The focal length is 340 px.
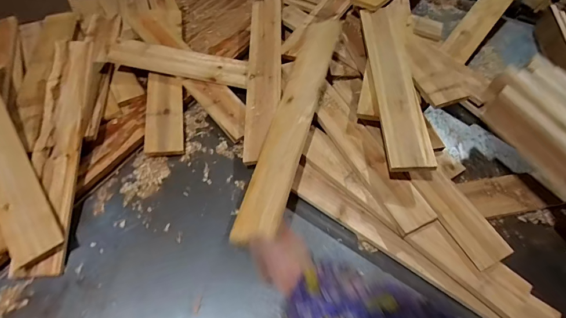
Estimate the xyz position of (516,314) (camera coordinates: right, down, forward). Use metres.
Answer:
(0.362, 0.242, 0.521)

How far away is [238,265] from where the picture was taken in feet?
1.978

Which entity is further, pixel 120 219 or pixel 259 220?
pixel 120 219

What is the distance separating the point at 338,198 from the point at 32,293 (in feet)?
1.820

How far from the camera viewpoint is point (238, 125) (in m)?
0.752

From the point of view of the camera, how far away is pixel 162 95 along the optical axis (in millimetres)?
771

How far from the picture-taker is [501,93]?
614mm

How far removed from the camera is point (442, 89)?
0.721 m

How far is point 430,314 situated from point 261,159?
385 millimetres

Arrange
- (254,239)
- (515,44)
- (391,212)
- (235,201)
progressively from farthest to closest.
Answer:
(515,44)
(235,201)
(391,212)
(254,239)

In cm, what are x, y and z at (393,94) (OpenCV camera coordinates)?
(22.4, -13.0, 68.0)

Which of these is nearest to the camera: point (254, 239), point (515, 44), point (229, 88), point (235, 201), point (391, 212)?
point (254, 239)

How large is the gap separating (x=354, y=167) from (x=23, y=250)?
0.592 meters

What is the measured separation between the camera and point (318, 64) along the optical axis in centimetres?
71.6

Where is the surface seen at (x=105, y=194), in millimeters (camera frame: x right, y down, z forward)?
(-355, 70, 670)

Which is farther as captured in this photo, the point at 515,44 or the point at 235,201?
the point at 515,44

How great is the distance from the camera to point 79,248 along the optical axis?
61.1 cm

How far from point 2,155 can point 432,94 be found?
2.770 ft

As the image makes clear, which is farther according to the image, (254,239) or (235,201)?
(235,201)

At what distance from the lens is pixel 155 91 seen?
2.546 ft

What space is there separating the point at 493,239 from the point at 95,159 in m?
0.768

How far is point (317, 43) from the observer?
2.465 feet

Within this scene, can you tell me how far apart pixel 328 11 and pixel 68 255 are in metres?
0.809
